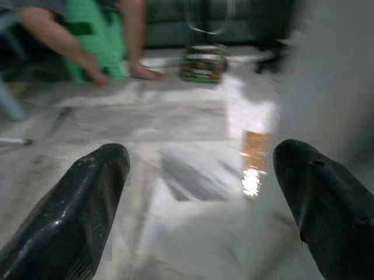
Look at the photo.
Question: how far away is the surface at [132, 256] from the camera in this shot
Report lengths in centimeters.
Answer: The z-distance from the camera to the surface at [132, 256] is 77.2 cm.

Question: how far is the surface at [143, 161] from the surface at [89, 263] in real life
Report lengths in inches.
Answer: The surface at [143, 161] lies at a distance from the surface at [89, 263] of about 38.5 in.

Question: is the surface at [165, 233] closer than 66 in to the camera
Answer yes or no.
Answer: Yes.

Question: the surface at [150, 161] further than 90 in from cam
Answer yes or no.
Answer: No.

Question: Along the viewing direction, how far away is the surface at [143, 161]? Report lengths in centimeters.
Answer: Along the camera's viewing axis, the surface at [143, 161] is 102.9 cm out.

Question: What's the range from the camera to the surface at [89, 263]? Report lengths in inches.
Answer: The surface at [89, 263] is at a depth of 2.6 in.

